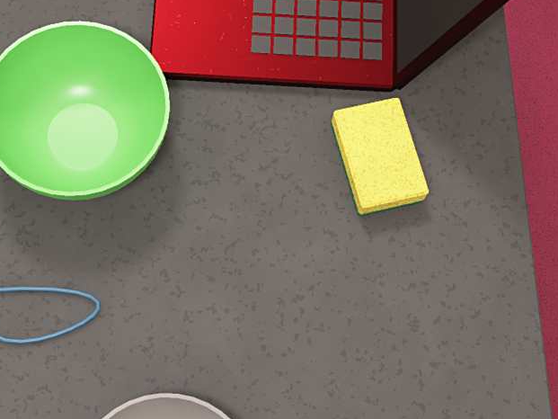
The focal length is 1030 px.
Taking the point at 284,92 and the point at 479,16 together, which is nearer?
the point at 479,16

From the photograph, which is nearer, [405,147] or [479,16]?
[479,16]

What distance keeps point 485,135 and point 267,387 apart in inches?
11.13

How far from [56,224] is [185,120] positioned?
13.9 cm

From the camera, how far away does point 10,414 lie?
0.78 m

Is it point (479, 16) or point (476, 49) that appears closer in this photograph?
point (479, 16)

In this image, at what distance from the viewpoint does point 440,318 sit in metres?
0.83

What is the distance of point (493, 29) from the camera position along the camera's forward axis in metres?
0.91

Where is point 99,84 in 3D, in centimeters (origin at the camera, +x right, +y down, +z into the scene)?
(-15.0, -10.4, 85.9)

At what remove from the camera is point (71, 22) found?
0.82 m

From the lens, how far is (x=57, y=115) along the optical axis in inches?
33.62

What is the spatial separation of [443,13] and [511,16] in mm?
1225

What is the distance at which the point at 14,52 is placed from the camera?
81.3cm

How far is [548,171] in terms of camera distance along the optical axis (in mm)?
1878

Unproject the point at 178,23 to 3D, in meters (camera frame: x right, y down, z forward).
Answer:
(-0.086, -0.158, 0.880)

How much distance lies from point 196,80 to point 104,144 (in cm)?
9.6

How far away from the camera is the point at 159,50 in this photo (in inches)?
34.29
